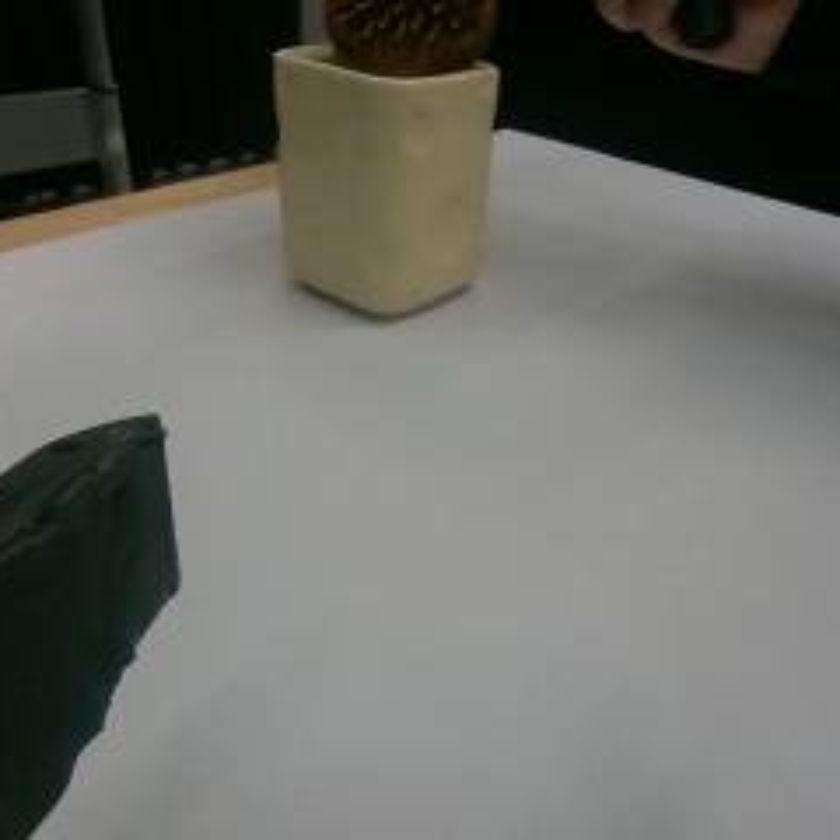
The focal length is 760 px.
width of the cup @ (386,173)?
(A) 0.161 m
(B) 0.098 m
(C) 0.265 m
(D) 0.059 m
-> B
What's the z-distance of the cup @ (386,173) from the camera?
(A) 0.326 m
(B) 0.179 m
(C) 0.099 m
(D) 0.054 m
-> A
